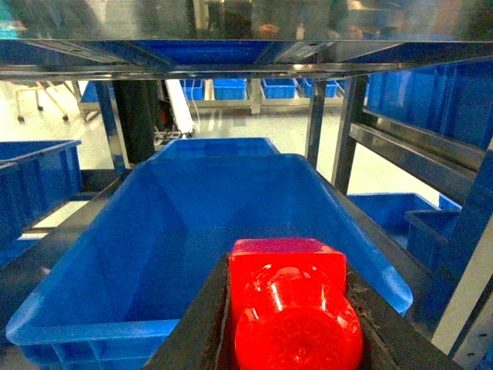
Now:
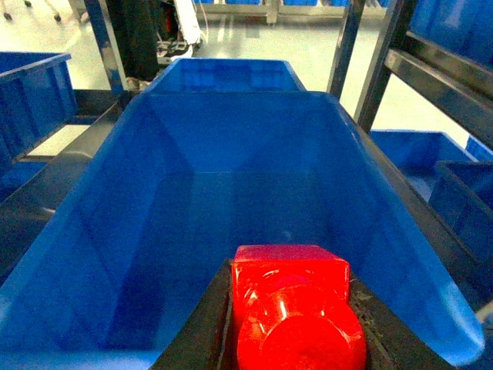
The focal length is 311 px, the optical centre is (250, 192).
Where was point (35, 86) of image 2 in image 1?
[48, 166]
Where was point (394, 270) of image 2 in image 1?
hidden
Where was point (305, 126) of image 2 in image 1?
[282, 182]
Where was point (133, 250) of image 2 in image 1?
[133, 292]
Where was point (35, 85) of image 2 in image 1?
[49, 165]
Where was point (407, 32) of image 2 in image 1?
[363, 110]
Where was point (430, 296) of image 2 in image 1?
[375, 279]
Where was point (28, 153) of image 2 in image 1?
[34, 226]
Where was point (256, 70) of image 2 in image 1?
[242, 146]
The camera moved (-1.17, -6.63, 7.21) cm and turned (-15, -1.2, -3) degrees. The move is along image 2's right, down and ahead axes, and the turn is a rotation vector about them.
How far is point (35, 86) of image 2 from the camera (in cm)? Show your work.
Match in image 1: (48, 166)
Lens distortion: small
Corrected for the turn = (48, 166) rotated by (15, 1.2, 3) degrees = (49, 70)
Shift in y = 70 - 86 = -16 px
Pixels from centre = 70 - 192 = -122 px
Depth = (focal length * move down - pixels from centre * move ahead) / shift = (311 * (-6.63) - (-122) * 7.21) / (-16) = (-2061.93 - (-879.62)) / (-16) = -1182.31 / (-16) = 73.9 cm
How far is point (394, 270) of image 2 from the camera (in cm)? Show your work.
Match in image 1: hidden, so can't triangulate
Depth by eye ~ 28.2 cm
